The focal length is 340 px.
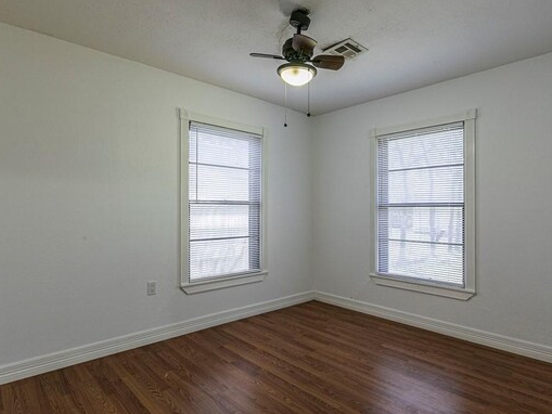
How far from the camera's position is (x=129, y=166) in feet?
10.5

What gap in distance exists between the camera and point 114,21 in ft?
8.26

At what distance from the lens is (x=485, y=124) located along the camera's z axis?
3281mm

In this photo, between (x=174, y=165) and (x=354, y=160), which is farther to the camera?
(x=354, y=160)

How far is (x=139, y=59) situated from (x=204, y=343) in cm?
278

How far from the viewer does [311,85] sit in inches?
146

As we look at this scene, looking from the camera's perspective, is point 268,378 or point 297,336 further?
point 297,336

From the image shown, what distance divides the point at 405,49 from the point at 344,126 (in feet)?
5.59

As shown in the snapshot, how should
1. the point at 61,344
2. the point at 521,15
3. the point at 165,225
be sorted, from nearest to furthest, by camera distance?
the point at 521,15 < the point at 61,344 < the point at 165,225

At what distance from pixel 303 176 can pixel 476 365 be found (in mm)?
2973

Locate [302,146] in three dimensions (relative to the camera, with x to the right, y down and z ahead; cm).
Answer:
(38, -87, 482)

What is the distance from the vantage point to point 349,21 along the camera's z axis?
2.45 metres

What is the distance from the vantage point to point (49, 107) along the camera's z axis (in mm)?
2769

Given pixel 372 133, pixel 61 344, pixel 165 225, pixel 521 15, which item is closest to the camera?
pixel 521 15

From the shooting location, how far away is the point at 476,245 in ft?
11.0

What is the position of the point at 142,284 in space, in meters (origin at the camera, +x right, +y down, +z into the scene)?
(-1.28, 0.74, 3.29)

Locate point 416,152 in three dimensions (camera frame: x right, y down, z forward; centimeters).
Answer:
(161, -63, 382)

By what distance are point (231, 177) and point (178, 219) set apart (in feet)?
2.74

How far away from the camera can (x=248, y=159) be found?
13.8 ft

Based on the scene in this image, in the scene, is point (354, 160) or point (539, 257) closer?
point (539, 257)

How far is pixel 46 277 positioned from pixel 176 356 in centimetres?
125

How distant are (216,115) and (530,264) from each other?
3.45 m

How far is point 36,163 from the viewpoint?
2716 mm
